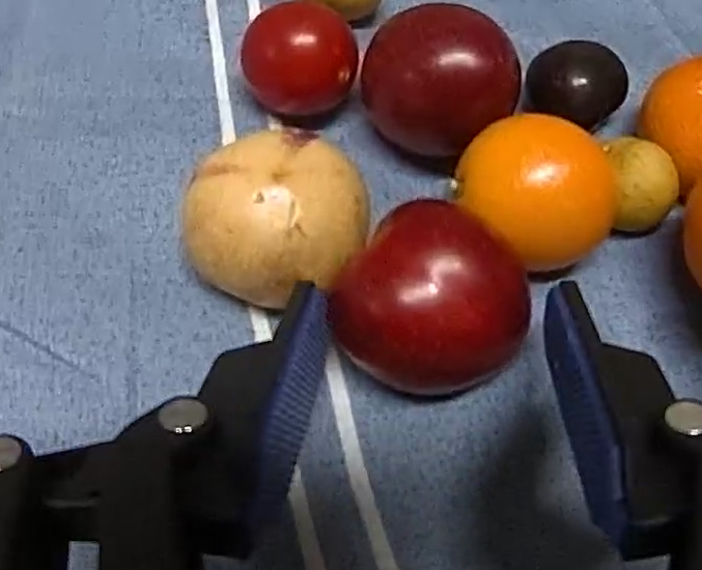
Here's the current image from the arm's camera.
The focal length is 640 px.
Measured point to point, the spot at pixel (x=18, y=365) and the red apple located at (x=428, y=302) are 9.1 centimetres apart.
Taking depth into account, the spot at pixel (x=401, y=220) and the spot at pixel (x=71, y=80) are 11.3 centimetres apart.
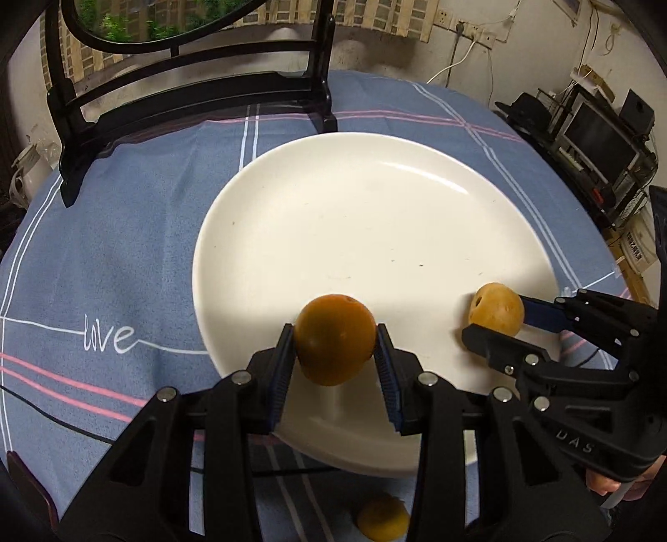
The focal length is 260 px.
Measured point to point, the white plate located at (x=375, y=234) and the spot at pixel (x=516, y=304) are 10.9 centimetres apart.
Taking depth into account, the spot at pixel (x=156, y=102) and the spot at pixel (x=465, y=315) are 38.5 centimetres apart.
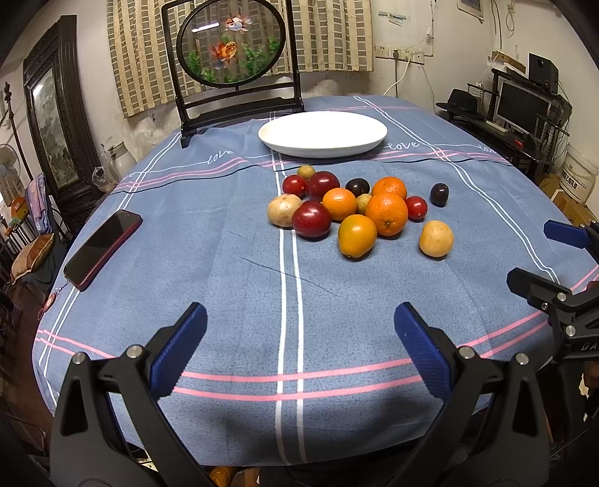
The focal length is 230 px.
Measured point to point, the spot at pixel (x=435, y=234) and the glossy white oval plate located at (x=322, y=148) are 21.4 centimetres apart.
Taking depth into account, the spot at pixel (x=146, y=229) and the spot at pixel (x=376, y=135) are 44.6 centimetres apart.
